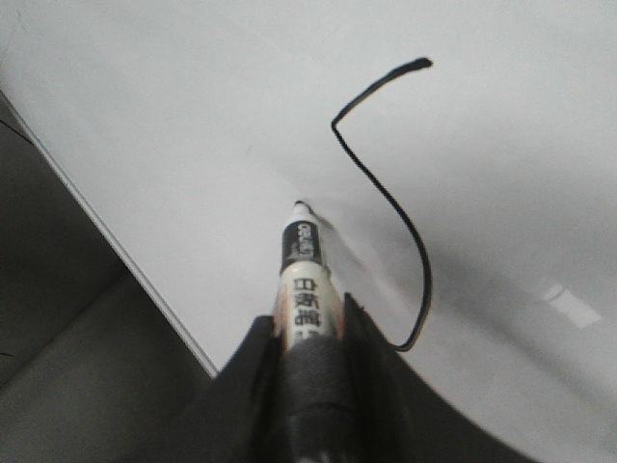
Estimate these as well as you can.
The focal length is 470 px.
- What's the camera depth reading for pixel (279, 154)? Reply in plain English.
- In camera coordinates, pixel (279, 154) has a depth of 19.9 cm.
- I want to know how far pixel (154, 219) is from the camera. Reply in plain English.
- From the viewpoint of this photo, pixel (154, 219) is 33.8 cm away.
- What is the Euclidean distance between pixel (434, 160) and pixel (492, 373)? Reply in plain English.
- Pixel (434, 160) and pixel (492, 373) sit about 7.3 cm from each other.
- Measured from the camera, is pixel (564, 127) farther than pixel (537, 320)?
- no
